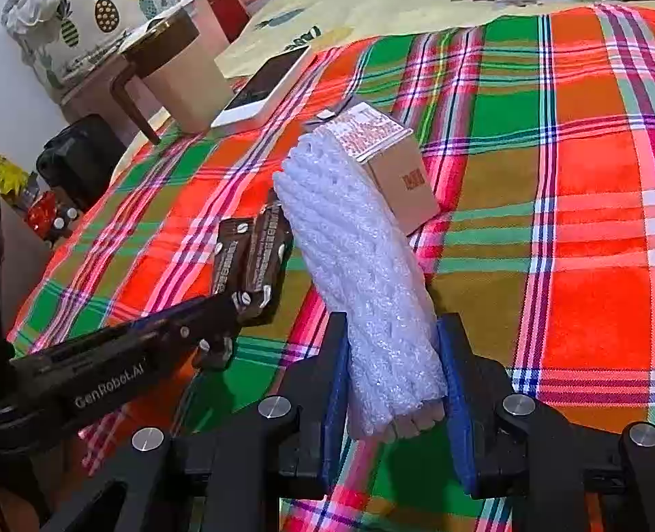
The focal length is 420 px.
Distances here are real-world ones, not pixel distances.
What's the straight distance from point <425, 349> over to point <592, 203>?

The distance of point <425, 349> from point <592, 203> is about 116 millimetres.

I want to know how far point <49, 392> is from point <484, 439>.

distance from point <49, 392> to point <484, 439> is roughly 130 millimetres

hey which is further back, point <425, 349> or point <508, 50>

From the camera's viewpoint, the farther of point <425, 349> and point <508, 50> is point <508, 50>.

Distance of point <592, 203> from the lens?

Measured from the camera, point <592, 203> is 157 millimetres away.

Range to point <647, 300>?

From the viewpoint of this photo, point <647, 300> is 123 millimetres away.

